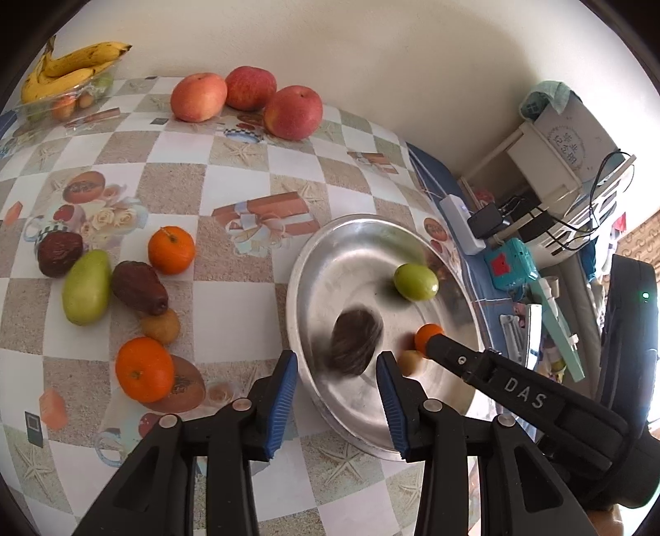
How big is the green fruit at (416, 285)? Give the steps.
Physical size ≈ 3.7 cm
Edge pixels: (416, 264), (416, 300)
Apparent size = 300 - 264 = 36 px
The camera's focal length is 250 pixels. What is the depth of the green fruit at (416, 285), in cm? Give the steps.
Distance from the camera = focal length · physical size / apparent size = 250 · 3.7 / 36 = 25.7 cm
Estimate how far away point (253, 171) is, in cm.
22.8
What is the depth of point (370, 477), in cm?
16.7
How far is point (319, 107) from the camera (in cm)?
25.8
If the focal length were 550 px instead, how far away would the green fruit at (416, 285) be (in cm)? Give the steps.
Distance from the camera = focal length · physical size / apparent size = 550 · 3.7 / 36 = 56.5 cm
